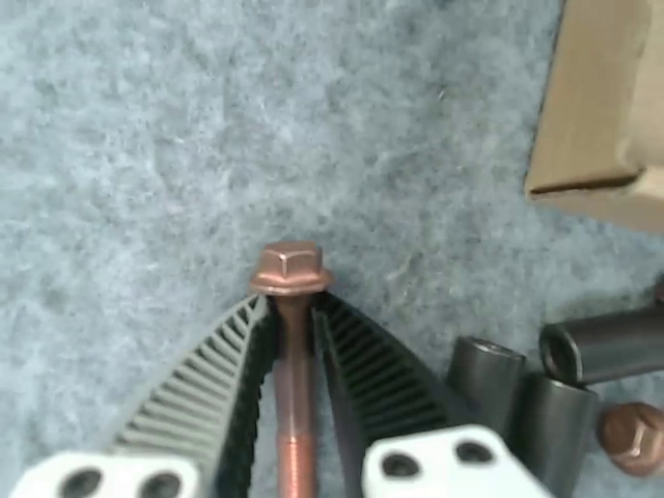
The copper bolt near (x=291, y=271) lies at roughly 4.1 inches from the camera.
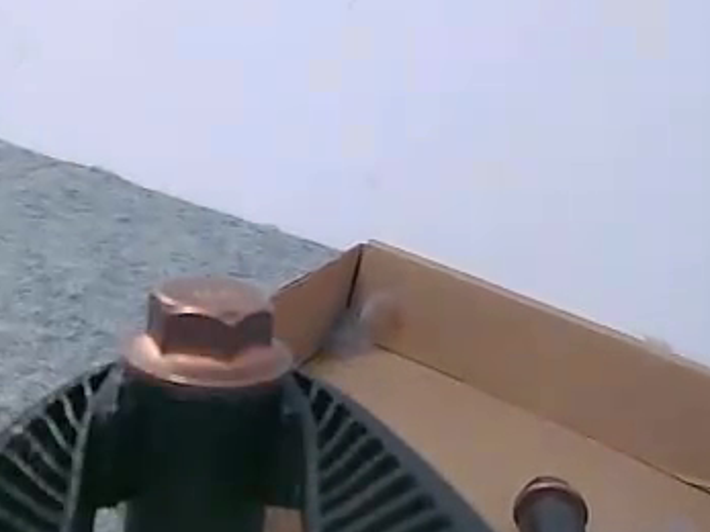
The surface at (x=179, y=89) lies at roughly 19.4 inches from the camera.
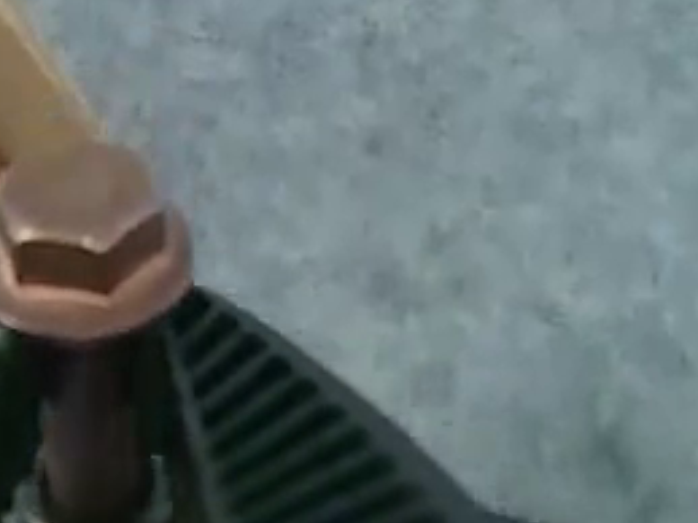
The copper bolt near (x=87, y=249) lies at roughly 4.4 inches from the camera.
